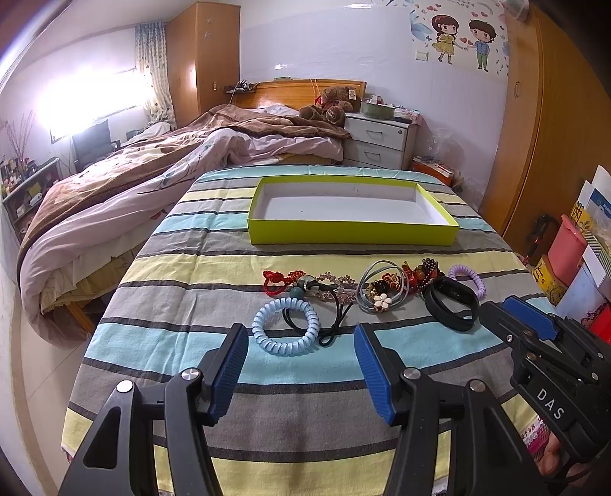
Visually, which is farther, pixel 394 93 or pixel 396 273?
pixel 394 93

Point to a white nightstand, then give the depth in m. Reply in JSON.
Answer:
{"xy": [378, 141], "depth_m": 1.197}

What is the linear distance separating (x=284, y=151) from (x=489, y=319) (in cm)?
109.2

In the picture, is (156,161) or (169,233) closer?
(169,233)

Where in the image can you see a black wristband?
(453, 303)

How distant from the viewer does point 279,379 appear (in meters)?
0.157

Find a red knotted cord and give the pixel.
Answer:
(281, 282)

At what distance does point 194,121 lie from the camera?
1776 mm

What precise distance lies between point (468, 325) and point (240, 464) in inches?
8.77

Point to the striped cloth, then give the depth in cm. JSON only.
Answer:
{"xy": [290, 416], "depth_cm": 13.5}

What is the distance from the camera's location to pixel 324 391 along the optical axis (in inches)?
5.93

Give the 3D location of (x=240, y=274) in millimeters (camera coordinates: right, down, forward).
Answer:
(-65, 8, 240)

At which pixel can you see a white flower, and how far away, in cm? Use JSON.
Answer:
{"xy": [382, 301], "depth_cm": 19.9}

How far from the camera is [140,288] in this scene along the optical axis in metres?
0.211

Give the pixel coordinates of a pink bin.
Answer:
[569, 248]

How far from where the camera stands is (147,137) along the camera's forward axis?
1824 millimetres

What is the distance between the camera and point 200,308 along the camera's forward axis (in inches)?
8.05

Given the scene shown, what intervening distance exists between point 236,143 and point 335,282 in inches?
32.55

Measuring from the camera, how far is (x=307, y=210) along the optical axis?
34.1 centimetres

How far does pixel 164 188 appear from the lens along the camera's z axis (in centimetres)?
58.4

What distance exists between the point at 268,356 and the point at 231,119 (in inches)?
80.92

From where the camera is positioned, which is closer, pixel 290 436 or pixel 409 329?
pixel 290 436

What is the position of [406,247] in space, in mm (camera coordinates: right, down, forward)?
(135, -26, 284)
